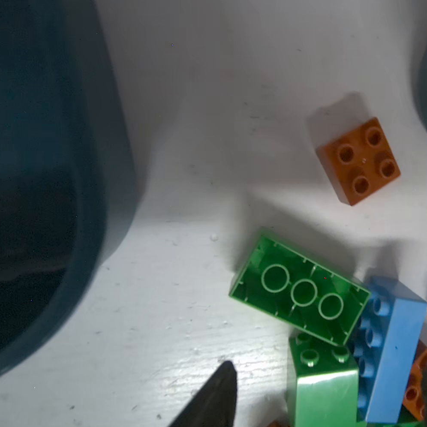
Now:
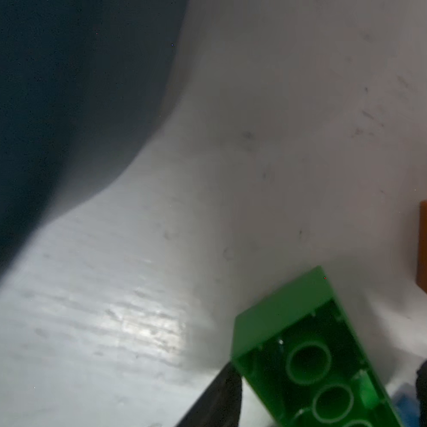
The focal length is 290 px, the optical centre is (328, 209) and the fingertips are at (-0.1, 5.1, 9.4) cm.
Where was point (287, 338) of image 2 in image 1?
[258, 271]
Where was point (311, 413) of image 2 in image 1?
[296, 305]
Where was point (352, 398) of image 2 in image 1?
[313, 284]
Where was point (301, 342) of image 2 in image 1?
[265, 268]
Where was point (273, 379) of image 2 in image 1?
[263, 296]
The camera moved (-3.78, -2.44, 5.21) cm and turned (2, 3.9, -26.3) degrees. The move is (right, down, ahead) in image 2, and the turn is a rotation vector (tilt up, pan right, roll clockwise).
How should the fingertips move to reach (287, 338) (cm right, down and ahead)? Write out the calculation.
Same point in image 1: (258, 271)
Lens distortion: small
Corrected for the turn = (258, 271) rotated by (-2, -3.9, 26.3) degrees = (214, 240)
Shift in y = 240 - 338 = -98 px
Pixels from centre = 240 - 209 = 31 px
Depth = (focal length * move down - pixels from centre * move ahead) / shift = (290 * (-2.44) - 31 * 5.21) / (-98) = (-707.6 - 161.51) / (-98) = -869.11 / (-98) = 8.9 cm
Right of the camera ≈ -1.3 cm
Down from the camera ≈ 3.7 cm
From the fingertips = (right, down, depth) - fingertips = (-1.3, 3.7, 8.9) - (-0.1, 5.1, 9.4) = (-1.2, -1.4, -0.5) cm
Is that point where the fingertips would close? maybe
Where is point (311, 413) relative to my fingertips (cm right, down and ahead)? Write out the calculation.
Same point in image 1: (296, 305)
Lens distortion: small
Corrected for the turn = (296, 305) rotated by (-2, -3.9, 26.3) degrees = (233, 288)
Shift in y = 288 - 413 = -125 px
Pixels from centre = 288 - 209 = 79 px
Depth = (focal length * move down - pixels from centre * move ahead) / shift = (290 * (-2.44) - 79 * 5.21) / (-125) = (-707.6 - 411.59) / (-125) = -1119.19 / (-125) = 9.0 cm
Right of the camera ≈ -0.5 cm
Down from the camera ≈ 5.9 cm
From the fingertips = (right, down, depth) - fingertips = (-0.5, 5.9, 9.0) - (-0.1, 5.1, 9.4) = (-0.4, 0.8, -0.4) cm
Is that point where the fingertips would close? yes
